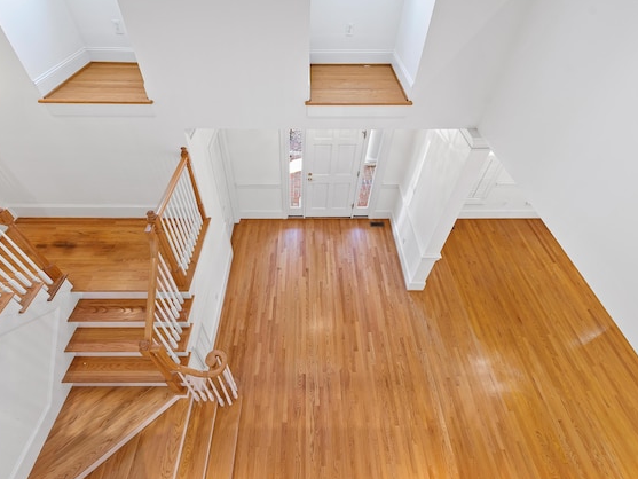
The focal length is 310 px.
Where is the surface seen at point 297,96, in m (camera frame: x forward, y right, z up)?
(2.82, -0.20, 1.28)

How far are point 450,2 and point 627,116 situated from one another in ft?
4.69

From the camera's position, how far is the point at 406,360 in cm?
382

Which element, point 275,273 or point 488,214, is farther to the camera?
point 488,214

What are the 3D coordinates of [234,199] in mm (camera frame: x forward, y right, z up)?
(5108, -1399, 648)

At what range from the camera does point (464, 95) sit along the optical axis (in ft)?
9.38

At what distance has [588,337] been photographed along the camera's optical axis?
4123 millimetres

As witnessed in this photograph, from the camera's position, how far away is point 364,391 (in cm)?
354

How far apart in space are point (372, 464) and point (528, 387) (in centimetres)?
204

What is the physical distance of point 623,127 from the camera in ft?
5.38

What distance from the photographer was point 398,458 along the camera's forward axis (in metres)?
3.10

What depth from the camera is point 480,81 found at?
2759mm

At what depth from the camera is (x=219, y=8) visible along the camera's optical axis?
7.47 ft

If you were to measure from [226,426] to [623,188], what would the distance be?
360cm

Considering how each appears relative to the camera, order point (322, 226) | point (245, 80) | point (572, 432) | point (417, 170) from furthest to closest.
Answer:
1. point (322, 226)
2. point (417, 170)
3. point (572, 432)
4. point (245, 80)

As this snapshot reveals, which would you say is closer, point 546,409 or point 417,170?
point 546,409

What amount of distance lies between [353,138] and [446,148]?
144 cm

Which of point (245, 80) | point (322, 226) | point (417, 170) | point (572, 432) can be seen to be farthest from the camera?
point (322, 226)

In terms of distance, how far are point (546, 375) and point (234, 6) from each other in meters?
4.91

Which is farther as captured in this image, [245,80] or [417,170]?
[417,170]

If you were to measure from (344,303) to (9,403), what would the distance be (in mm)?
3402

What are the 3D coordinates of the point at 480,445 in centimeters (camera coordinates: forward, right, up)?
(323, 165, -211)

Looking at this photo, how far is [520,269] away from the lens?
4901 millimetres
